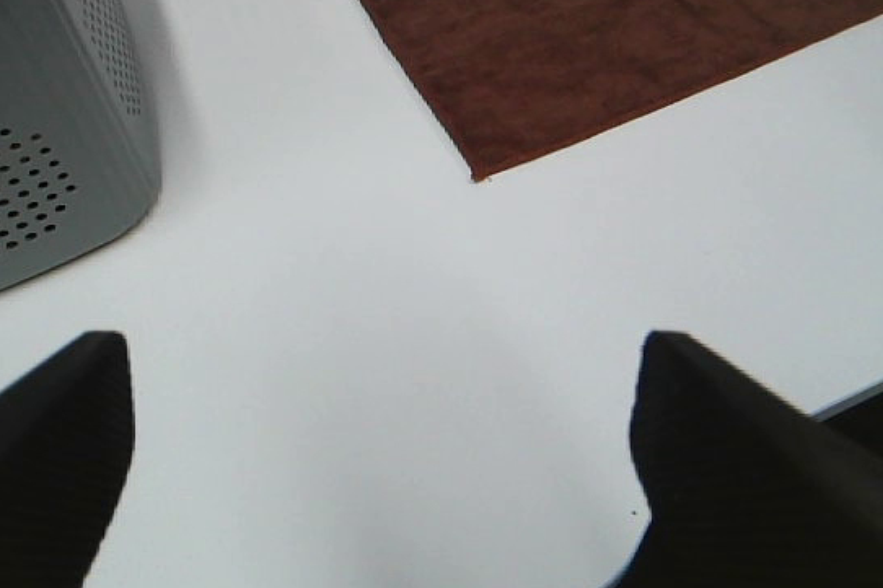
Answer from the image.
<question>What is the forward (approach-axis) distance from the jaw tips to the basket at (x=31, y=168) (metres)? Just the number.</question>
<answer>0.279</answer>
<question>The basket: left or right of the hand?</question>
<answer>left</answer>
